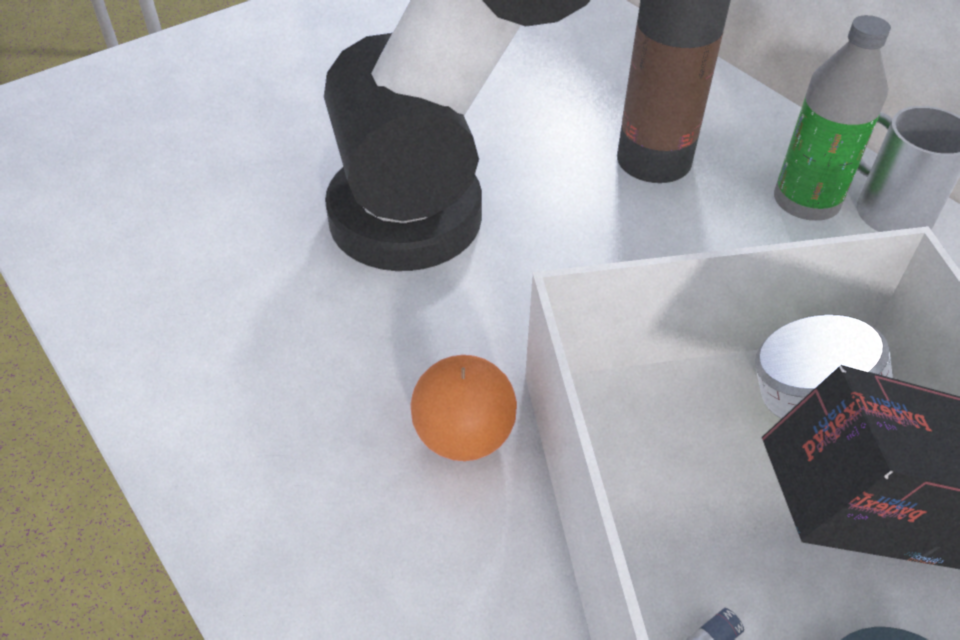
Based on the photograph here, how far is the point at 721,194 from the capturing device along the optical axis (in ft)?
2.856

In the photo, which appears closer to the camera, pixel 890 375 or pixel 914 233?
pixel 890 375

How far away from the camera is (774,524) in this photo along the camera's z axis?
0.634 meters

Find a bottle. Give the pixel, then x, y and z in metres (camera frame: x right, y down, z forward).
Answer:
[835,124], at (0.304, -0.167, 0.767)

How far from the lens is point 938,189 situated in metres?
0.787

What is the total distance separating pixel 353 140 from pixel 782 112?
1.640ft

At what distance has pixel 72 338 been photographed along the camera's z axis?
746mm

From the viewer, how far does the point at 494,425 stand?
628 millimetres

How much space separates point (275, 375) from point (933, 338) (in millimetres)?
506

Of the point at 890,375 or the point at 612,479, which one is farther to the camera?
the point at 612,479

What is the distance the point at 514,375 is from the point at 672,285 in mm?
148

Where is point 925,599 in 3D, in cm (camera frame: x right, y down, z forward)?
(29.7, 18.6, 59.8)

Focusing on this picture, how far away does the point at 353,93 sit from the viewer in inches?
28.54

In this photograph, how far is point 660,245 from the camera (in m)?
0.823

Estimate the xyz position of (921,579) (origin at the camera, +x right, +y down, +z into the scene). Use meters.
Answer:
(0.299, 0.176, 0.608)

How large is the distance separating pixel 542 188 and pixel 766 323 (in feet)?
0.874

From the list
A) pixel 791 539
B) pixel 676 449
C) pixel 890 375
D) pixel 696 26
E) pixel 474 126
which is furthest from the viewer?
pixel 474 126

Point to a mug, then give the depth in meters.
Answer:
[910,170], 0.780 meters

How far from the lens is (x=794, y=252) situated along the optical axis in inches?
25.77
